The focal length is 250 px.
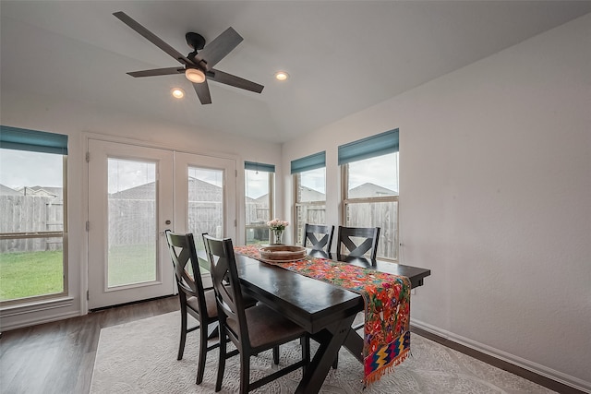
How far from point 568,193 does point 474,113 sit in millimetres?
863

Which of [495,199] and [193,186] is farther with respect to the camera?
[193,186]

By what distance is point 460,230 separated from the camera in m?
2.18

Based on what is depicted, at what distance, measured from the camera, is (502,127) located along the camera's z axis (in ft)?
6.45

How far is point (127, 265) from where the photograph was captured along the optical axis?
3.05 meters

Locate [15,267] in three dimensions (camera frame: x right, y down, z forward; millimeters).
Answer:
(-2766, 693, 2514)

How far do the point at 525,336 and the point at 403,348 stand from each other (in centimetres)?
108

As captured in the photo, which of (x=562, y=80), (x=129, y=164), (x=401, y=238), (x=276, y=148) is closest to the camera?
(x=562, y=80)

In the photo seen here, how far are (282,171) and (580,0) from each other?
11.7ft

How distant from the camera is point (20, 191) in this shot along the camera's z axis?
2557mm

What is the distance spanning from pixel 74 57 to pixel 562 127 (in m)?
4.05

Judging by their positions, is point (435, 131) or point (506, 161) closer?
point (506, 161)

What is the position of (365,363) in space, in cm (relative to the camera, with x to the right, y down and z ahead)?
(35, 83, 127)

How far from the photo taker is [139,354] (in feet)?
6.52

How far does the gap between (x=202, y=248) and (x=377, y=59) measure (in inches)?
121

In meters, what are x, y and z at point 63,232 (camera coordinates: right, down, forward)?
(-2.50, 0.39, 2.74)

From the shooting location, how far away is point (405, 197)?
2592mm

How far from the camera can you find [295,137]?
4098 mm

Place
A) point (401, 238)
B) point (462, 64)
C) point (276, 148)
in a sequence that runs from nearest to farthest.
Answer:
point (462, 64) < point (401, 238) < point (276, 148)

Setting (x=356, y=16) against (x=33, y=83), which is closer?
(x=356, y=16)

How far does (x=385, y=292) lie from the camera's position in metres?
1.33

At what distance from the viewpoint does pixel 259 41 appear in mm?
2252

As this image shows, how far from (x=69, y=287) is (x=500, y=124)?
171 inches
